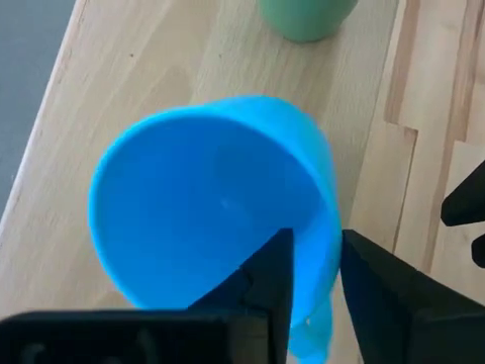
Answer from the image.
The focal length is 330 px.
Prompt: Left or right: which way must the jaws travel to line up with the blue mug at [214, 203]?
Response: Left

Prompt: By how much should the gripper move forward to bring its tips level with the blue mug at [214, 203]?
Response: Approx. 43 mm

